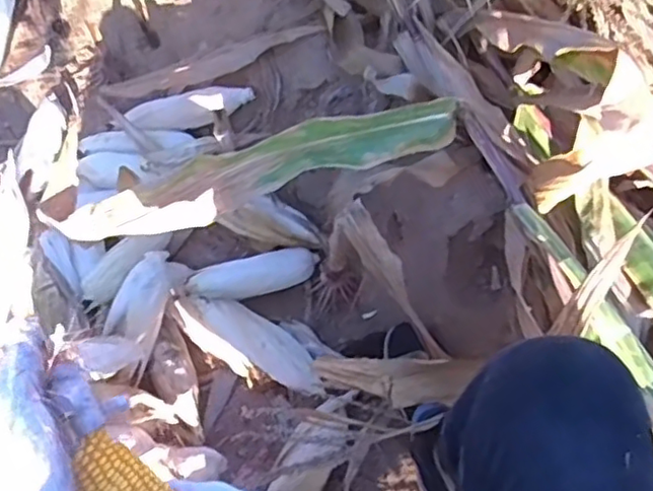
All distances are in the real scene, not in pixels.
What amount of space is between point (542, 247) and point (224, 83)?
0.60 m

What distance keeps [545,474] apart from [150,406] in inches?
22.52

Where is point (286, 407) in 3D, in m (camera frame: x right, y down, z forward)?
(-0.058, 0.234, 0.926)

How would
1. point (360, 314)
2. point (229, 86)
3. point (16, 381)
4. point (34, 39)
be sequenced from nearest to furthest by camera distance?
point (16, 381), point (360, 314), point (229, 86), point (34, 39)

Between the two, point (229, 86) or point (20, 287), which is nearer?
point (20, 287)

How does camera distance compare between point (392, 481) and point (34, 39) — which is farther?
point (34, 39)

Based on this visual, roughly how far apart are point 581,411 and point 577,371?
2.9cm

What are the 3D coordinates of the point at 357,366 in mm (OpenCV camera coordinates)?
(31, 121, 638)

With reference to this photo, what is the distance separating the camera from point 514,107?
1.01 m

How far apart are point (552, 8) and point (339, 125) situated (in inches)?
17.73

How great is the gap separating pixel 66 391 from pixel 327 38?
0.76 m

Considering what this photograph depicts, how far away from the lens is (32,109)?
1170 mm

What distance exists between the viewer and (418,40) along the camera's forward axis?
0.95 m

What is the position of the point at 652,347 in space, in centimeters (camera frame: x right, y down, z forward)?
(42.2, 13.2, 83.0)

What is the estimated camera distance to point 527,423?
17.30 inches

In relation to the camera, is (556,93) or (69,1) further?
(69,1)

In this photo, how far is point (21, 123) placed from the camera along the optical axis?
115.2 centimetres

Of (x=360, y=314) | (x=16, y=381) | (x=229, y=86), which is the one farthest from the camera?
(x=229, y=86)

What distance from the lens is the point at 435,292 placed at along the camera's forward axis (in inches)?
37.45

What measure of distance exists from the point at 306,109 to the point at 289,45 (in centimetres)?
11.0

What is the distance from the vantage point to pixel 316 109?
104.1 centimetres

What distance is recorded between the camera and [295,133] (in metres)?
0.80

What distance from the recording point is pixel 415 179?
90.2cm
